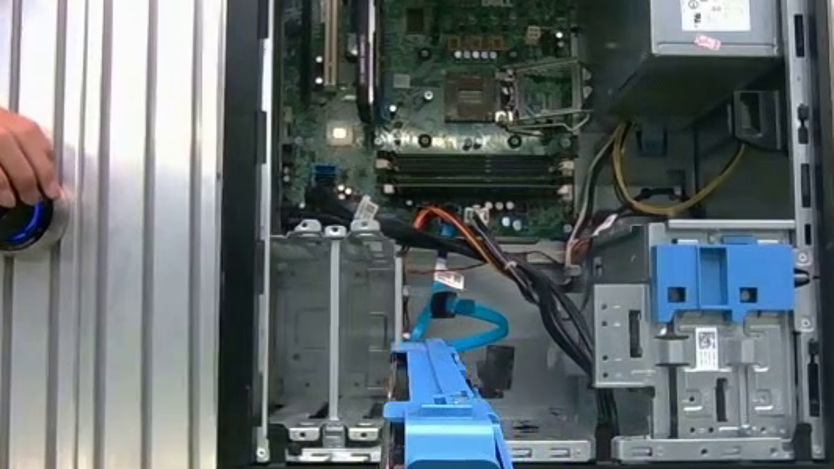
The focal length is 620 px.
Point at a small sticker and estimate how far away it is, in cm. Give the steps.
Position in the image: (707, 338)
Endpoints: (707, 328), (707, 370)
Size in the image = 370 - 328 = 42 px
Actual size ≈ 2.5 cm
Distance from the camera = focal length * actual size / size in the image = 620 * 2.5 / 42 = 36.9 cm
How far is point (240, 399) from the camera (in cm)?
34.9
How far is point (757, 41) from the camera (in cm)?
38.0
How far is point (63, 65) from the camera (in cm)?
54.0
